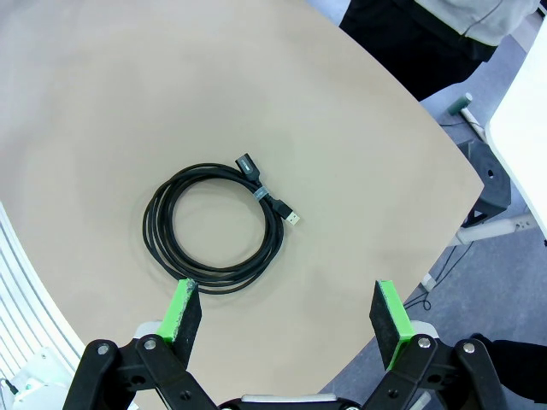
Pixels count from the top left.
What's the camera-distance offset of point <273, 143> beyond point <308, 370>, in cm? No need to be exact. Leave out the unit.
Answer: 5
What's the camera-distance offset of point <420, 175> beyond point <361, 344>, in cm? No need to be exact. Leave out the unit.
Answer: 6
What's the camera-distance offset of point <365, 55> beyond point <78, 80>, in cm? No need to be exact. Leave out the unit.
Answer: 7
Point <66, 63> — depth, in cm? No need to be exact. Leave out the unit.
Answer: 38
